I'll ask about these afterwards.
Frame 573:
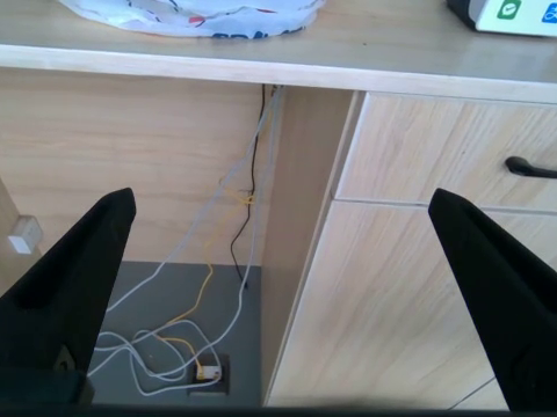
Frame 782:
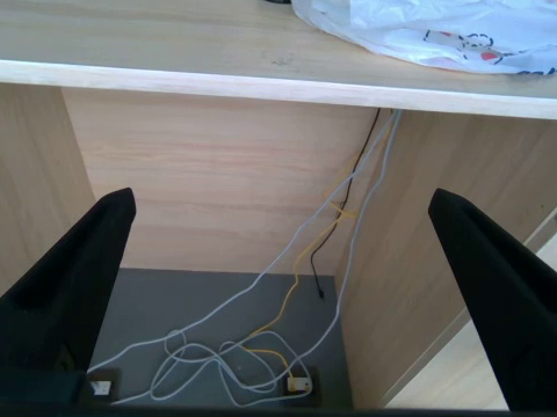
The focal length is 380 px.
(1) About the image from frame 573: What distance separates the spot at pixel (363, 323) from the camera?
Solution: Approximately 63.0 centimetres.
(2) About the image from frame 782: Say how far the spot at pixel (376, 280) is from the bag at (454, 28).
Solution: I'd say 70.8 centimetres.
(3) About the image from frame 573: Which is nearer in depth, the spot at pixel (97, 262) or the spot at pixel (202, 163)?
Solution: the spot at pixel (97, 262)
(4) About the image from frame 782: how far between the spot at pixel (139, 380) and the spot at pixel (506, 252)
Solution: approx 112.4 centimetres
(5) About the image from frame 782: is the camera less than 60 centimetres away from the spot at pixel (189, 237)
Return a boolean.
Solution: false
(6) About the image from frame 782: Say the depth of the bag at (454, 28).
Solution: The camera is 32.2 centimetres from the bag at (454, 28).
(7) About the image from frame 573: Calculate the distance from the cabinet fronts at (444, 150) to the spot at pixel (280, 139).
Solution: About 52.1 centimetres apart.
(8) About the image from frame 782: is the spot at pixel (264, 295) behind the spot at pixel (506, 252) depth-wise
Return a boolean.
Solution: true
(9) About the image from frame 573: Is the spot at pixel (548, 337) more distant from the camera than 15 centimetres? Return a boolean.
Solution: false
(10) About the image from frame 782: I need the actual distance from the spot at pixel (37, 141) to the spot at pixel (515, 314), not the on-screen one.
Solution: 84.4 centimetres or so.
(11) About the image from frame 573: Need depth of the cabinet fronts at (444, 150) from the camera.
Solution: Its depth is about 38.7 centimetres.
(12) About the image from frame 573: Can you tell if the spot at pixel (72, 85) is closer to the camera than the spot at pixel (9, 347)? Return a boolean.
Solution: false
